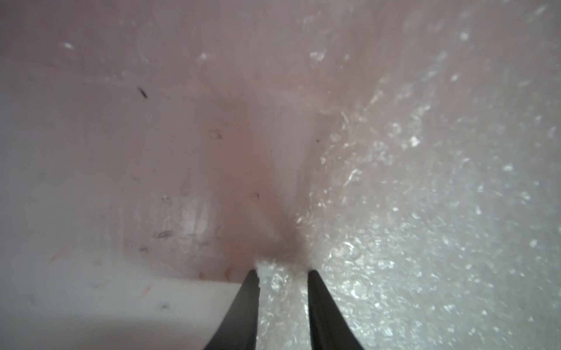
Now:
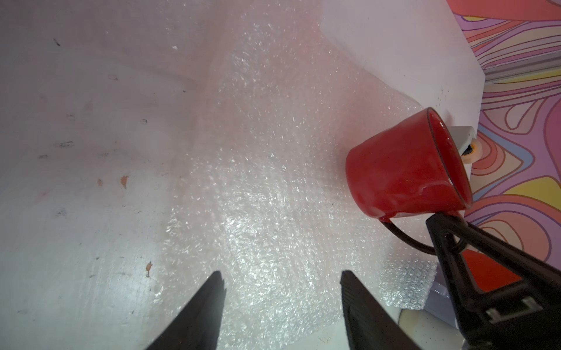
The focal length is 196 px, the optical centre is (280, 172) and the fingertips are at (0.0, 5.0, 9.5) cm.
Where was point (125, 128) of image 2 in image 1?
[230, 207]
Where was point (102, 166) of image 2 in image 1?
[204, 258]
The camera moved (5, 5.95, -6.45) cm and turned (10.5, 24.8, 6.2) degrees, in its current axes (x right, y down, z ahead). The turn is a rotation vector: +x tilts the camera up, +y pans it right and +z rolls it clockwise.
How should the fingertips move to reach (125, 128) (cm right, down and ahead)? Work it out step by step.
Same point in image 1: (230, 207)
Lens distortion: small
Without the rotation = (230, 207) rotated by (-10.5, -24.8, -6.2) degrees = (121, 273)
Parallax in y = 273 − 128 = 145 px
Pixels from centre = 273 − 172 = 101 px
Depth = (focal length × move down − pixels from centre × move ahead) ÷ parallax = (196 × 5.95 − 101 × (-6.45)) ÷ 145 = (1166.2 − (-651.45)) ÷ 145 = 1817.65 ÷ 145 = 12.5 cm
Right of the camera ≈ -9.9 cm
Down from the camera ≈ -2.6 cm
From the fingertips = (right, down, depth) − fingertips = (-9.9, -2.6, 12.5) − (0.0, 5.0, 9.5) = (-9.9, -7.6, 3.0) cm
Would closing now pinch that exact spot? no
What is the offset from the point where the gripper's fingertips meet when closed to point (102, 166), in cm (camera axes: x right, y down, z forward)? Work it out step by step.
Same point in image 1: (204, 258)
Lens distortion: small
Without the rotation = (204, 258) rotated by (-10.5, -24.8, -6.2) degrees = (74, 366)
Parallax in y = 366 − 166 = 200 px
Pixels from centre = 366 − 172 = 194 px
Depth = (focal length × move down − pixels from centre × move ahead) ÷ parallax = (196 × 5.95 − 194 × (-6.45)) ÷ 200 = (1166.2 − (-1251.3)) ÷ 200 = 2417.5 ÷ 200 = 12.1 cm
Right of the camera = (x − centre x) × depth ÷ focal length = (102 − 280) × 12.1 ÷ 196 = -11.0 cm
Down from the camera = (y − centre y) × depth ÷ focal length = (166 − 172) × 12.1 ÷ 196 = -0.4 cm
From the fingertips = (right, down, depth) − fingertips = (-11.0, -0.4, 12.1) − (0.0, 5.0, 9.5) = (-11.0, -5.4, 2.6) cm
Would closing now pinch that exact spot? no
